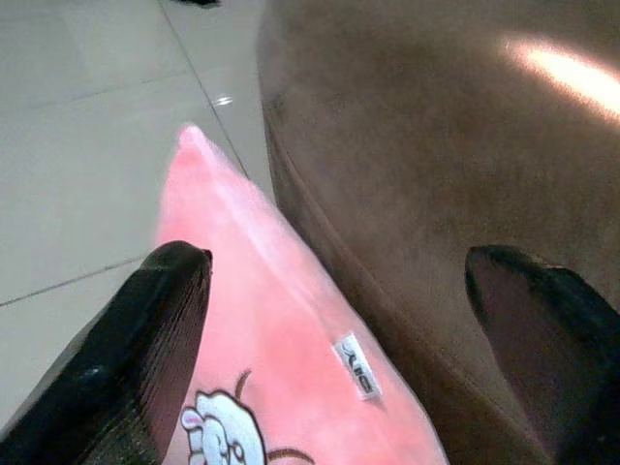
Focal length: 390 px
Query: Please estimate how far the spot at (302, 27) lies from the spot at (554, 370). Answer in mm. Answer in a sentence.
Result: Measured in 3D, the distance from the spot at (302, 27) to the spot at (554, 370) is 309 mm.
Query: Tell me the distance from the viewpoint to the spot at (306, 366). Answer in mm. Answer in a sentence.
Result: The camera is separated from the spot at (306, 366) by 191 mm.
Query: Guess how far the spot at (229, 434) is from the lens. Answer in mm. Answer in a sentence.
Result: Along the camera's viewing axis, the spot at (229, 434) is 205 mm out.
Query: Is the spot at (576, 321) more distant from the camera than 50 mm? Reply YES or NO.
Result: YES
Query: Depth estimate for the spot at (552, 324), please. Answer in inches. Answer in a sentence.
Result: The camera sees the spot at (552, 324) at a depth of 2.8 in.
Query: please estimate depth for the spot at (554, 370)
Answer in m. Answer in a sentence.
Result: The spot at (554, 370) appears at a camera distance of 0.070 m.
